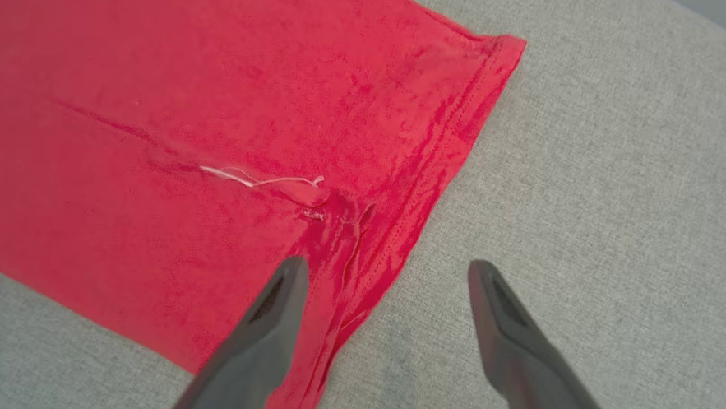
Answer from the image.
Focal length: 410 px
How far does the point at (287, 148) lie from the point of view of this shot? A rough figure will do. I'd estimate 21cm.
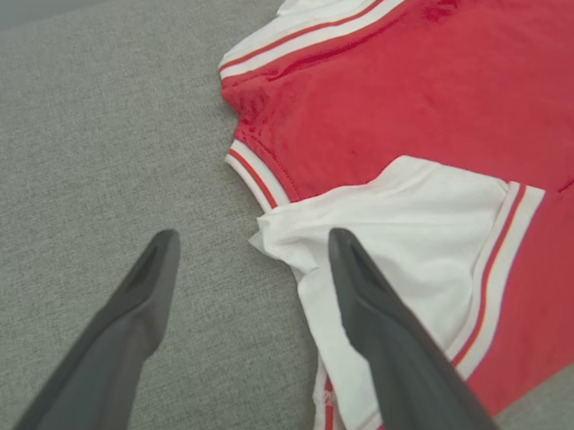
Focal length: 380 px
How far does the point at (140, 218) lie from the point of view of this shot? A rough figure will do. I'd estimate 20cm.
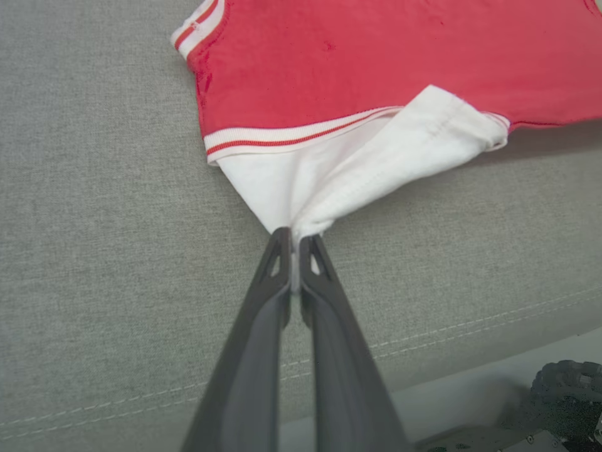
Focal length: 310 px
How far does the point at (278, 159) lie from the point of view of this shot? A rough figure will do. I'd estimate 17cm.
